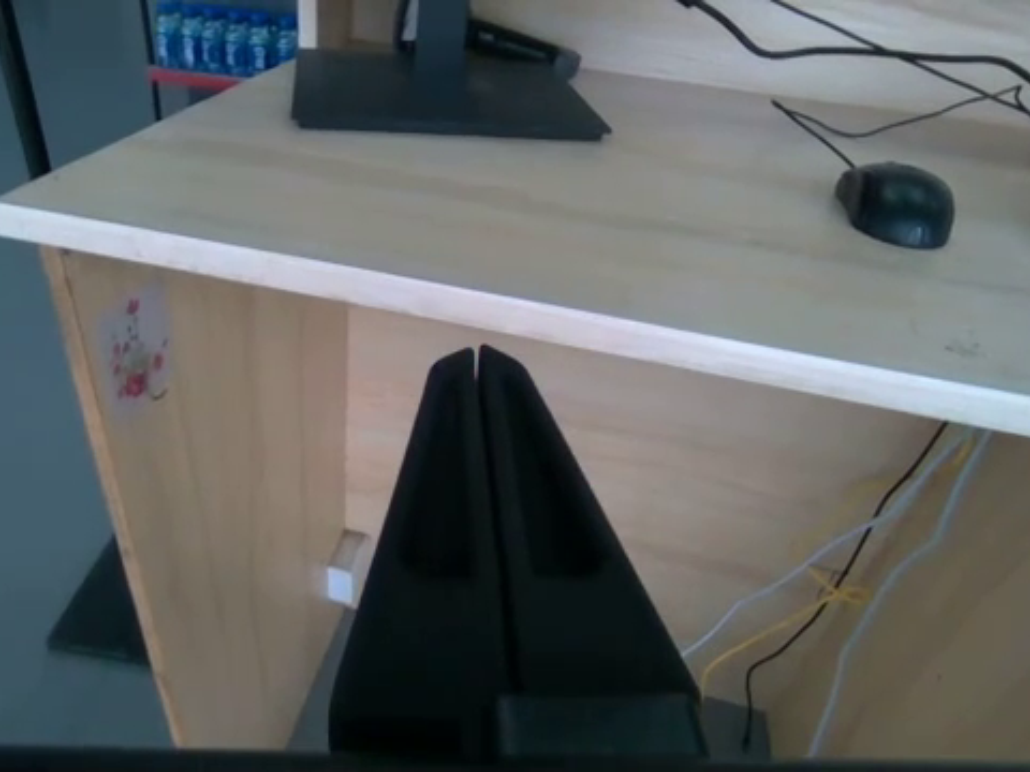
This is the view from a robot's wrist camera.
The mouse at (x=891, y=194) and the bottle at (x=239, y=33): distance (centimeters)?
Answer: Around 183.6 centimeters.
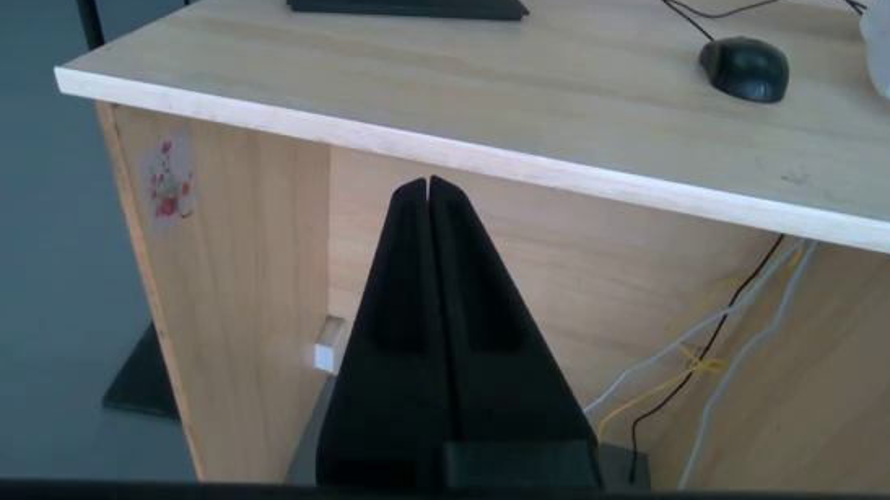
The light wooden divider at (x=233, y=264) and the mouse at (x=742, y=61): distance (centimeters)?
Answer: Around 52.2 centimeters.
